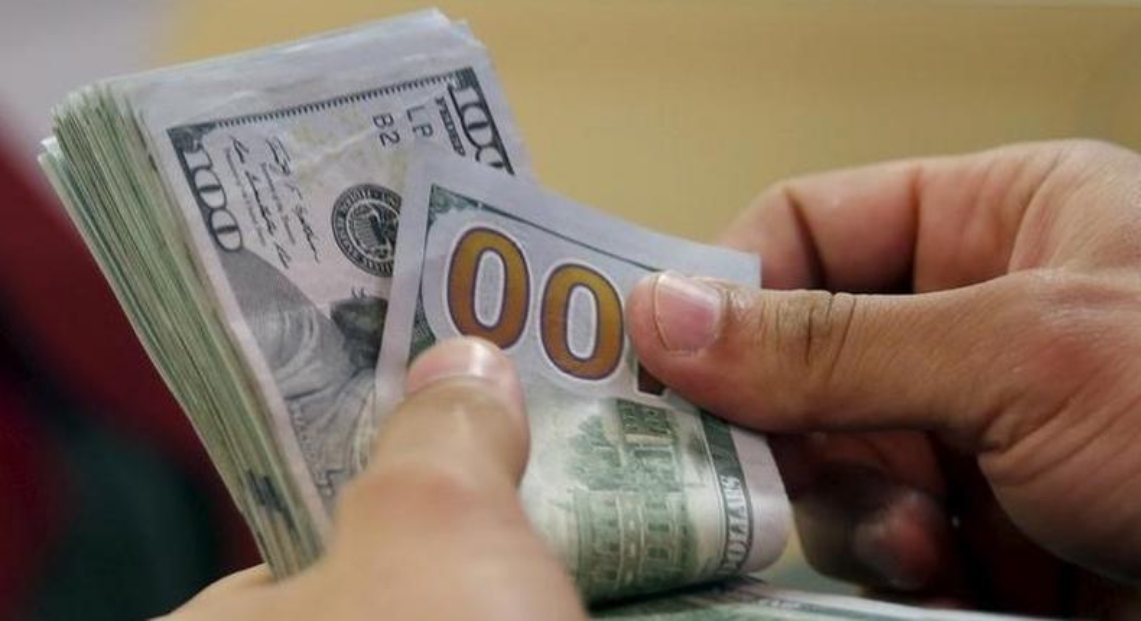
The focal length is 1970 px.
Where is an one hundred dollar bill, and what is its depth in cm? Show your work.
Pixel: (272, 237)
Endpoints: (267, 558), (315, 38)
Apparent size = √((315 - 267)² + (558 - 38)²) = 522 px
Real size ≈ 10.0 cm
Depth = focal length · real size / apparent size = 1970 · 10.0 / 522 = 37.7 cm
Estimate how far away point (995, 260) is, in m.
0.491
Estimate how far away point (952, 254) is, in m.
0.500
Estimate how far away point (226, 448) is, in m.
0.373
